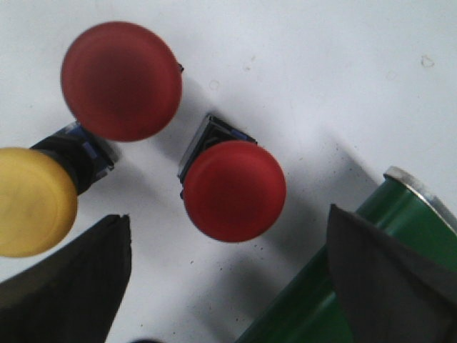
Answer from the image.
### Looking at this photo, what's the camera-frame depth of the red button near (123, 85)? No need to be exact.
Estimated at 11 cm.

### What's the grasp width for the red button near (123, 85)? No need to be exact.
Just about 4 cm.

